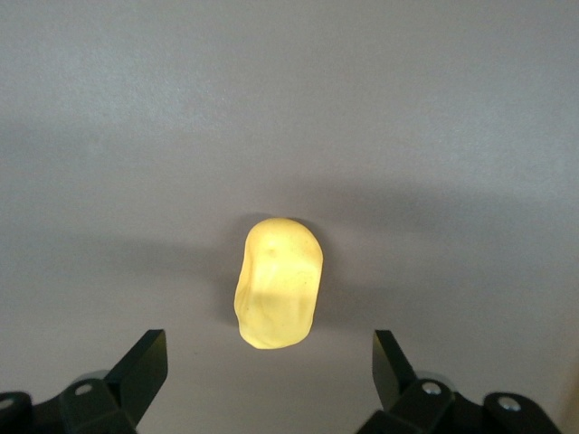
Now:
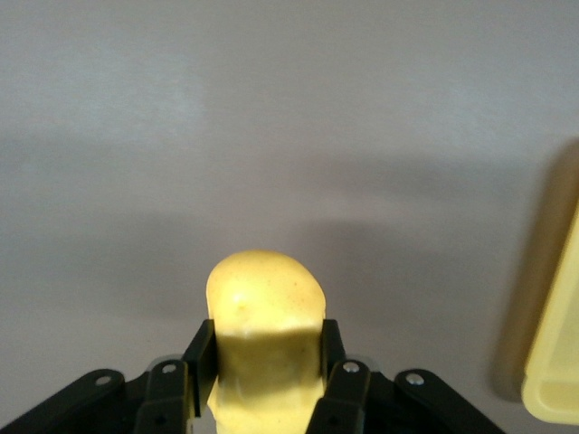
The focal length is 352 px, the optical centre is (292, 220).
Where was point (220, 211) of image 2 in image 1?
[294, 216]
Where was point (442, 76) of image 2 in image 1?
[559, 93]
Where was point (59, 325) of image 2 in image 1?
[93, 325]
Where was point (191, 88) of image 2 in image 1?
[282, 77]
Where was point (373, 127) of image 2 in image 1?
[475, 142]
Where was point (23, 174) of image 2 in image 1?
[81, 153]
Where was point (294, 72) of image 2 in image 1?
[398, 73]
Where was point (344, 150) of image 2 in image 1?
[440, 164]
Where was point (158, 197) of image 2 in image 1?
[227, 194]
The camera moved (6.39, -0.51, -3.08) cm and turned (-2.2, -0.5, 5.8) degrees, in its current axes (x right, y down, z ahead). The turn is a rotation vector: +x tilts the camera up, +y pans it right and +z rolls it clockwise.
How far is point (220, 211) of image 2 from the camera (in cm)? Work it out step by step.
Same point in image 1: (294, 216)
Lens distortion: small
With the camera's turn undone = (294, 216) rotated by (2.2, 0.5, -5.8) degrees = (296, 202)
Shift in x = 296 − 220 = 76 px
Pixels from centre = 296 − 292 = 4 px
Depth = (focal length × move right − pixels from centre × move ahead) / shift = (352 × 6.39 − 4 × (-3.08)) / 76 = (2249.28 − (-12.32)) / 76 = 2261.6 / 76 = 29.8 cm
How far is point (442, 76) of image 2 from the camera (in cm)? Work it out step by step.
Same point in image 1: (559, 93)
Lens distortion: small
With the camera's turn undone = (559, 93) rotated by (2.2, 0.5, -5.8) degrees = (553, 49)
Shift in x = 553 − 442 = 111 px
Pixels from centre = 553 − 292 = 261 px
Depth = (focal length × move right − pixels from centre × move ahead) / shift = (352 × 6.39 − 261 × (-3.08)) / 111 = (2249.28 − (-803.88)) / 111 = 3053.16 / 111 = 27.5 cm
